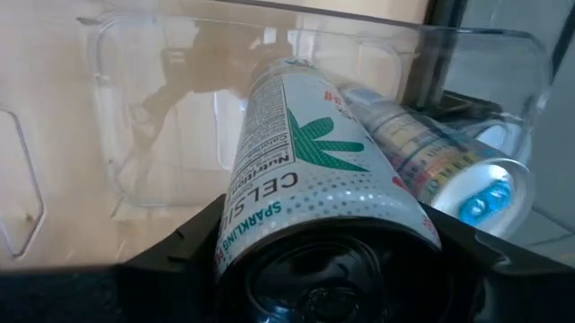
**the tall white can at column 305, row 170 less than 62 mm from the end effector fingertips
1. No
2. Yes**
2

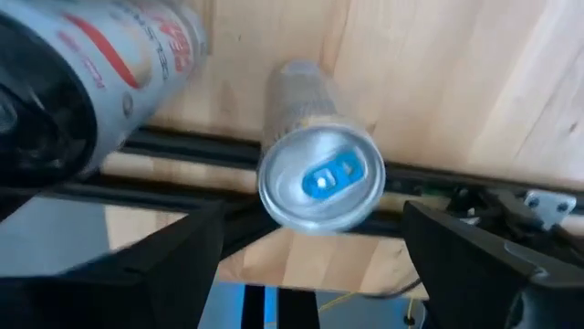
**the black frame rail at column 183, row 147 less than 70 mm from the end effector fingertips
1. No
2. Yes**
1

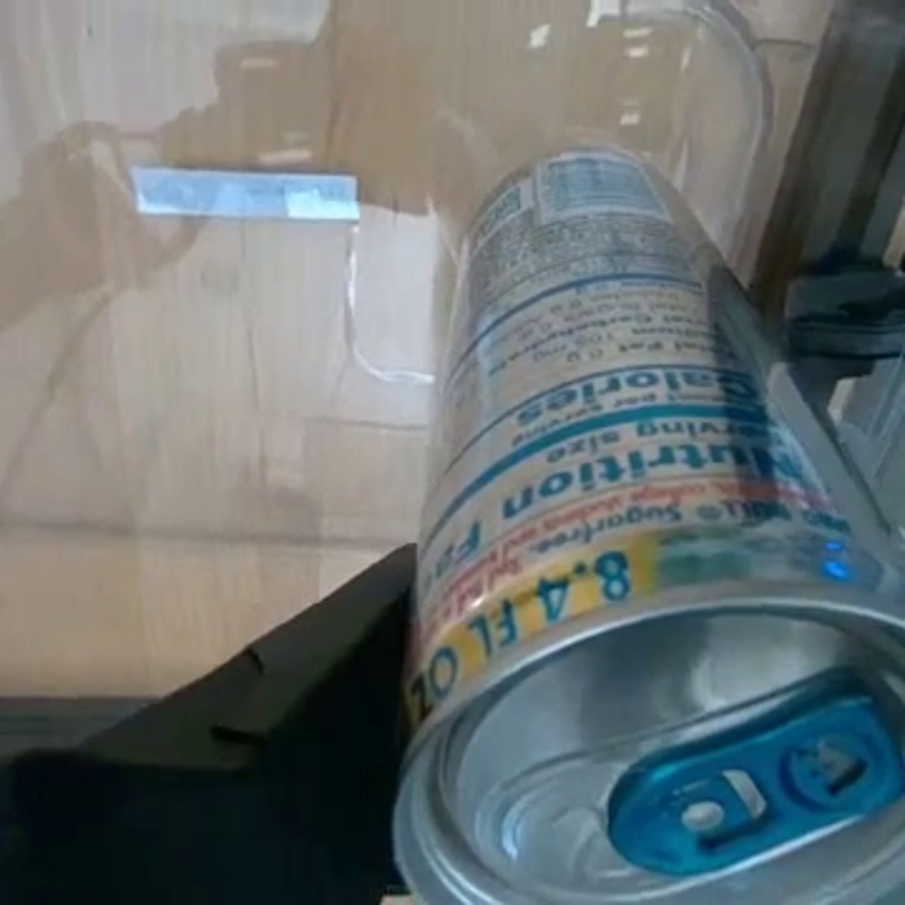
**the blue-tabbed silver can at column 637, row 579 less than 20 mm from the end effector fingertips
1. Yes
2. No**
2

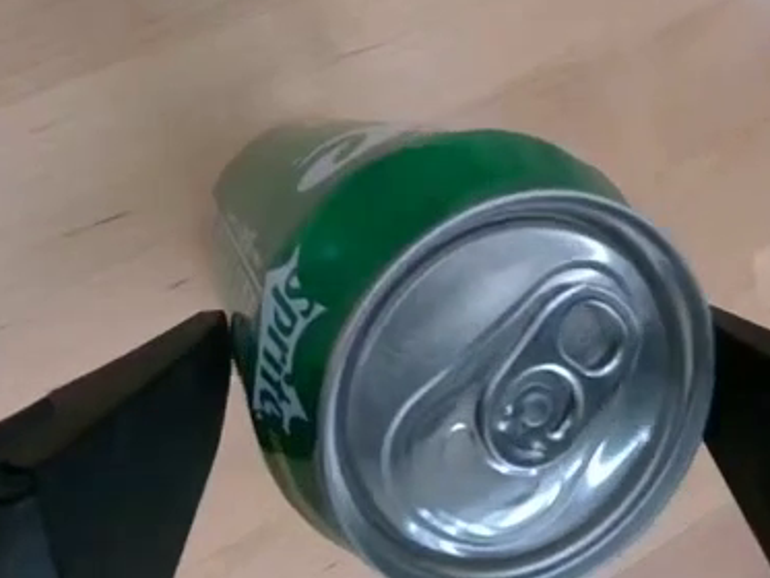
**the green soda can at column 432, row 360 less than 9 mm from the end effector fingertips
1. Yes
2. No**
2

